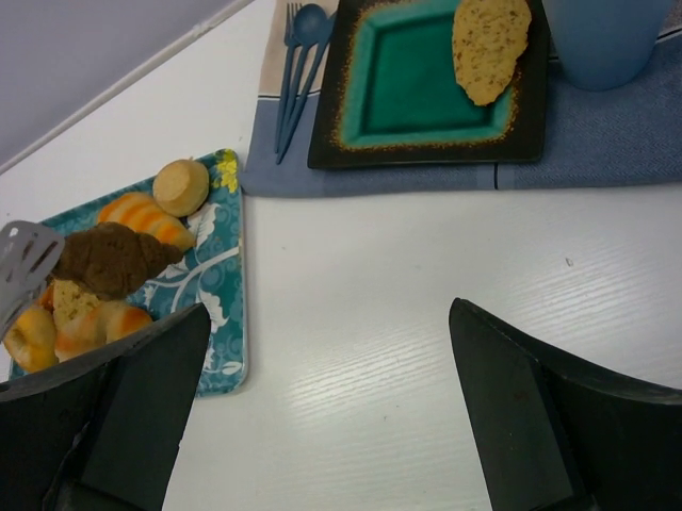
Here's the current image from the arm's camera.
[request] Consider two claims. First: the blue cup is farther from the lens than the round roll. Second: the round roll is farther from the lens than the blue cup. Which one is wrong, the second claim or the first claim?
[reply] The first claim
[request] If your gaze crosses the photo side to side and lands on the round roll earlier than the blue cup, which edge is it heading toward, right or left?
[reply] Right
[request] Splitting the photo down the middle, which half would be safe to throw away if the round roll is needed, right or left?
[reply] Right
[request] Sweeping a ruler's edge top-to-bottom across the picture, which object does it meet first, the blue cup or the orange striped croissant?
[reply] The blue cup
[request] Nudging the blue cup so it sits further from the image's vertical centre line means moving it which way, left or right?
[reply] Right
[request] With the gripper at the image centre, which of its sides is more likely to bump the orange striped croissant, right or left?
[reply] Left
